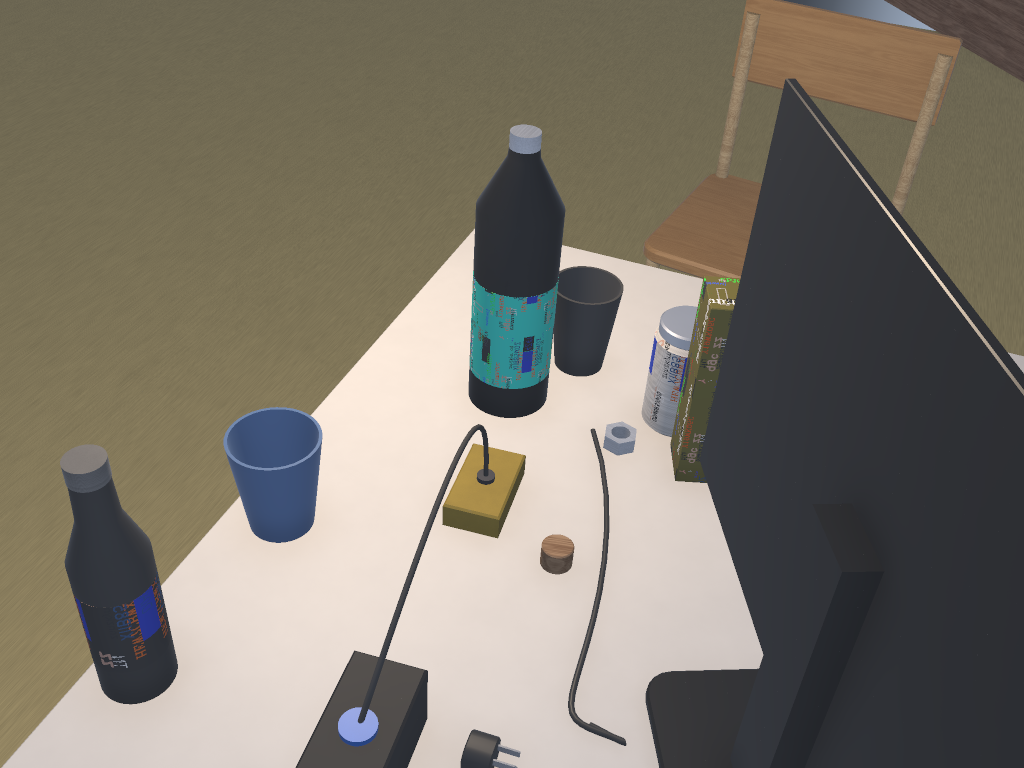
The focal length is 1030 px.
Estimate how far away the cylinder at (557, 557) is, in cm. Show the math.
Physical span ≈ 3.5 cm
Edge pixels: (557, 534), (557, 573)
Apparent span = 573 − 534 = 39 px
Depth = focal length × physical span ÷ apparent span = 1030 × 3.5 ÷ 39 = 92.4 cm
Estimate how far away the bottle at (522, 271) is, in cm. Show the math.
Physical span ≈ 8.5 cm
Edge pixels: (473, 269), (558, 273)
Apparent span = √((558 − 473)² + (273 − 269)²) = 85 px
Depth = focal length × physical span ÷ apparent span = 1030 × 8.5 ÷ 85 = 103.0 cm
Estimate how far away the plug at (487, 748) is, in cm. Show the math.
Physical span ≈ 3.6 cm
Edge pixels: (464, 748), (511, 748)
Apparent span = 511 − 464 = 47 px
Depth = focal length × physical span ÷ apparent span = 1030 × 3.6 ÷ 47 = 78.9 cm
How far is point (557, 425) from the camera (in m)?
1.115
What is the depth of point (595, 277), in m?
1.178
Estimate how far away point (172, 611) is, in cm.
88.6
